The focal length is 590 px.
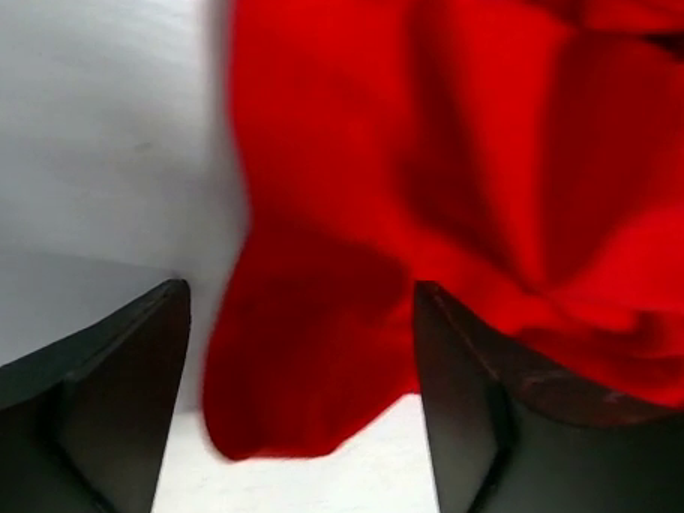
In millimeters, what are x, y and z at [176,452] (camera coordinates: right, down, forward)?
(-52, 61, 185)

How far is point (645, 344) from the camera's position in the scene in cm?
16.7

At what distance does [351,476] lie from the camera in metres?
0.238

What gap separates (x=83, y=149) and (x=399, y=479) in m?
0.196

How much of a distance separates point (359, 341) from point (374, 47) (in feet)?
0.259

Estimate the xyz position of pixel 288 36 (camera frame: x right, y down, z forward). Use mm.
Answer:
(-11, -46, 120)

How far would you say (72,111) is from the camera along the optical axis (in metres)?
0.114

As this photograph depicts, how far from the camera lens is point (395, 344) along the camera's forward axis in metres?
0.168

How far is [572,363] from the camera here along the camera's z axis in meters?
0.178

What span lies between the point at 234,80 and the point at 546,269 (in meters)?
0.080

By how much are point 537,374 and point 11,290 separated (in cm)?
11.2

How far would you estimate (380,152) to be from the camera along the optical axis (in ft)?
0.464

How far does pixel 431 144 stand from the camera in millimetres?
141

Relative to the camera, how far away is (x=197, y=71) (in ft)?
0.396

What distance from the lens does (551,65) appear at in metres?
0.129

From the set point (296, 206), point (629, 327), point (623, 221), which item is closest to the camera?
point (623, 221)

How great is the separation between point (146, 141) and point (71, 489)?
7.2 centimetres

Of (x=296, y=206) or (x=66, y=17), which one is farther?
(x=296, y=206)

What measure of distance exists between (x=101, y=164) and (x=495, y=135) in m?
0.085

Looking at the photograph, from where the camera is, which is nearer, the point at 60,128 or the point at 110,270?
the point at 60,128

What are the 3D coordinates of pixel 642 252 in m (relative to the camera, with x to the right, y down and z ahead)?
(0.066, -0.001, 0.131)

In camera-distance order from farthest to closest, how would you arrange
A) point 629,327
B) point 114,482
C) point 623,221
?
point 629,327 → point 623,221 → point 114,482
